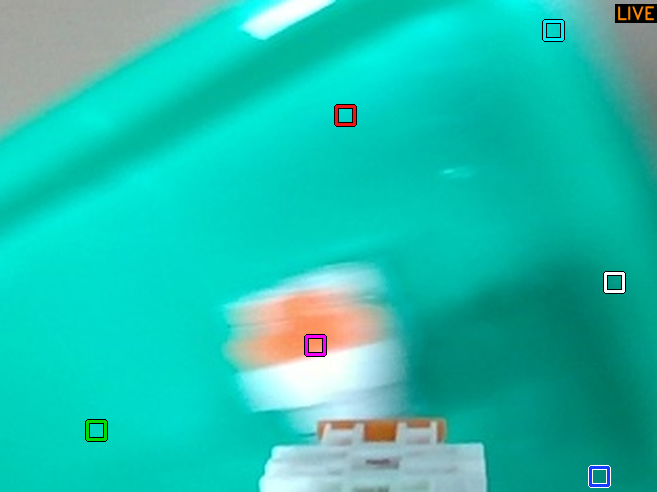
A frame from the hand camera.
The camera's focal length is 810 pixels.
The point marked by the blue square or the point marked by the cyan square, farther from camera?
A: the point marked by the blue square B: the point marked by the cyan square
A
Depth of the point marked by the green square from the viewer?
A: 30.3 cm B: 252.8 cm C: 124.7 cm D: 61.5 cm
A
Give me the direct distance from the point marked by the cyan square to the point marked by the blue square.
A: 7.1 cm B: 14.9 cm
B
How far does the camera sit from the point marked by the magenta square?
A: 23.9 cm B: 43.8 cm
A
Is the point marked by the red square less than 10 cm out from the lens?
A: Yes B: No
B
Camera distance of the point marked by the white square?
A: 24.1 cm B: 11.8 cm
A
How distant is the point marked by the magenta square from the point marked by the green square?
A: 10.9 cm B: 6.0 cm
A
